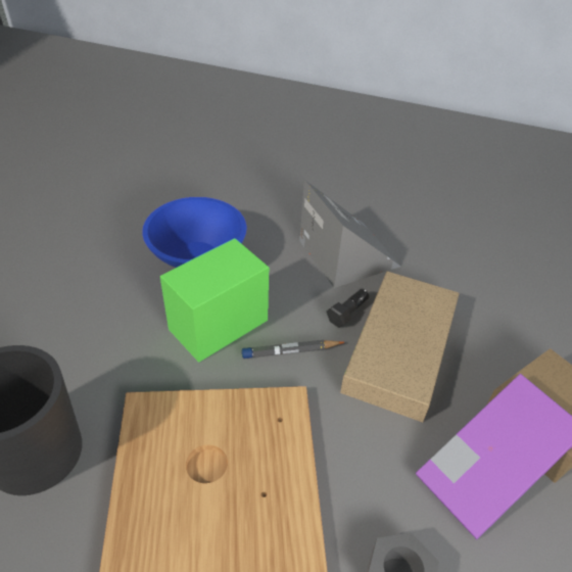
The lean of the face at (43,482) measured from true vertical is 3°.
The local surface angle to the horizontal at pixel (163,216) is 65°.
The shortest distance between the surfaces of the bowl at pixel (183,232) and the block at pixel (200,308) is 11 millimeters.
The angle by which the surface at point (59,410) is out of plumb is 2°.
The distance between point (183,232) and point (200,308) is 153 millimeters.
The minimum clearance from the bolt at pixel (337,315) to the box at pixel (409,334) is 7 millimeters.
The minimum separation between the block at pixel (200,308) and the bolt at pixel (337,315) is 51 millimeters.
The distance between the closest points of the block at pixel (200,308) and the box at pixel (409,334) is 83 millimeters.
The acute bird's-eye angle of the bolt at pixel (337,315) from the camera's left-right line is 47°.
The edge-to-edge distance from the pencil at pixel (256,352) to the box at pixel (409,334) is 12 millimeters.
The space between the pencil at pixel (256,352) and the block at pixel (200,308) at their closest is 14 millimeters.
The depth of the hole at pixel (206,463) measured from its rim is 7 millimeters.
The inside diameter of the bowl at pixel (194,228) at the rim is 86 millimeters.
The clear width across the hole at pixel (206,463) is 29 millimeters.
